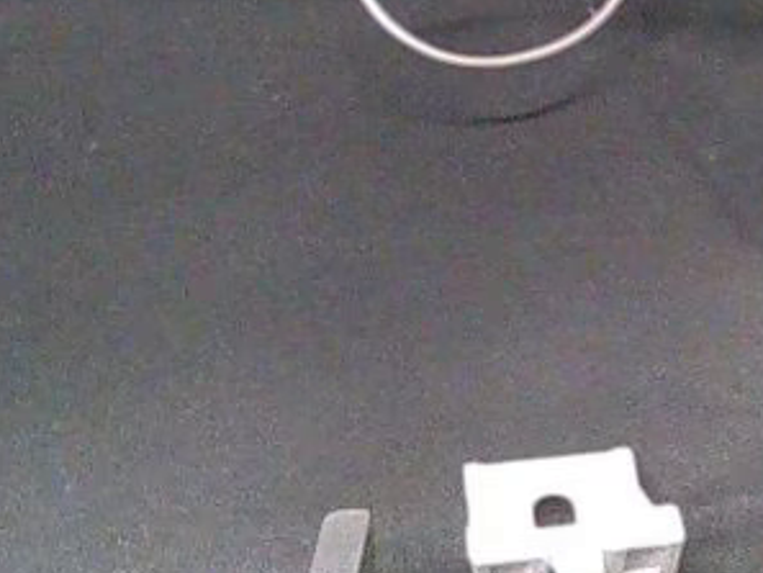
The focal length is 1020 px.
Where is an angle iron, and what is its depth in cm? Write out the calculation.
Position in the image: (574, 556)
Edges: (470, 567), (682, 545)
Span in the image = sqrt((682 - 470)**2 + (567 - 545)**2) = 213 px
Real span ~ 3.5 cm
Depth = focal length * real span / span in the image = 1020 * 3.5 / 213 = 16.8 cm
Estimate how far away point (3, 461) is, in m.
0.223
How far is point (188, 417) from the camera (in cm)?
23.0
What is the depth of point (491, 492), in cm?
20.4
